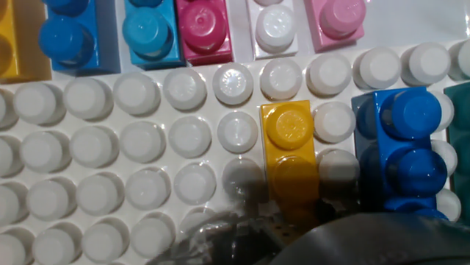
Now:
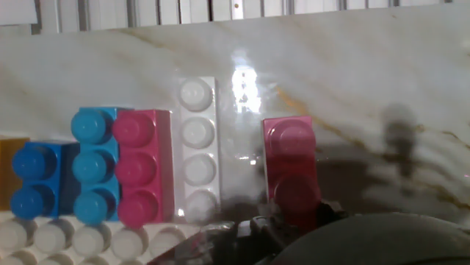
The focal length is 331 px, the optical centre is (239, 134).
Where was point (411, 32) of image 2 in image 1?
out of view
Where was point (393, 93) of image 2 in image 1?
out of view
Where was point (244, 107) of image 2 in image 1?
out of view
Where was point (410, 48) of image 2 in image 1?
out of view
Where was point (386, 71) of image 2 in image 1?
out of view
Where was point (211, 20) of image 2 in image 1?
out of view
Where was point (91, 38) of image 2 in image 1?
out of view
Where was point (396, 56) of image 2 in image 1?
out of view
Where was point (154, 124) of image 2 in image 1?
out of view
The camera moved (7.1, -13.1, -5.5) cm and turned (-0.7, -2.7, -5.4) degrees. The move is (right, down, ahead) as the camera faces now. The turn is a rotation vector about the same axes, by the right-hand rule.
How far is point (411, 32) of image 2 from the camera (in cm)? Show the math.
In image 1: out of view, so can't triangulate
Estimated depth ~ 28.7 cm
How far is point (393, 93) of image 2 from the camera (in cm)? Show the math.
In image 1: out of view, so can't triangulate
Estimated depth ~ 29.1 cm
